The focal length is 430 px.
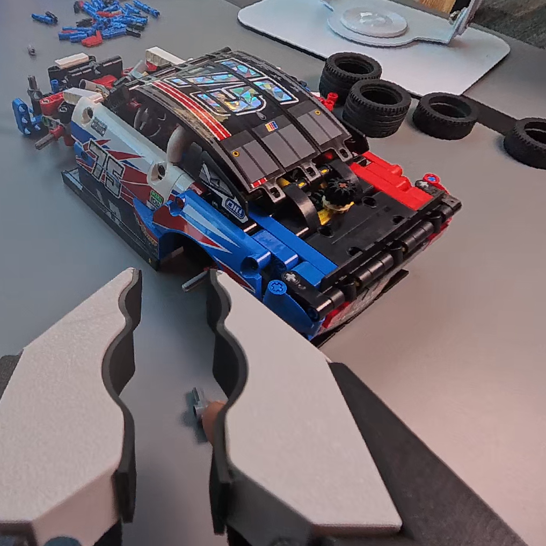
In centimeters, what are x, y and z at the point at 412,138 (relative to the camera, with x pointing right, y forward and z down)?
(9.3, 35.7, -9.5)

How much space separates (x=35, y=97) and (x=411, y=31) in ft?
1.165

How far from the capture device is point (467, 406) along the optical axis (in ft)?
0.695

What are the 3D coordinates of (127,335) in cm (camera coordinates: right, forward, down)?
(-3.5, 9.6, 1.5)

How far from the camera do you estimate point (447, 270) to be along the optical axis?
10.61 inches

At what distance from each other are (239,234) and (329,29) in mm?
353

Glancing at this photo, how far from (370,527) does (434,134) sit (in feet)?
1.119

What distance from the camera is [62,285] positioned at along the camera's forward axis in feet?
0.676

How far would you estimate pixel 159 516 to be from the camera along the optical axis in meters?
0.148

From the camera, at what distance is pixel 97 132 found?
9.01 inches

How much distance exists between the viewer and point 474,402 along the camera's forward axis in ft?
0.701

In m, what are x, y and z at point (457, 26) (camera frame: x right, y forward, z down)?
(0.152, 0.455, -0.215)

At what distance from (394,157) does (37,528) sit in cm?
32.6

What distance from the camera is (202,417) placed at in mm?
173

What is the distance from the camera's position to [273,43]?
433 mm

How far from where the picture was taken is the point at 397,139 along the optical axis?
354mm
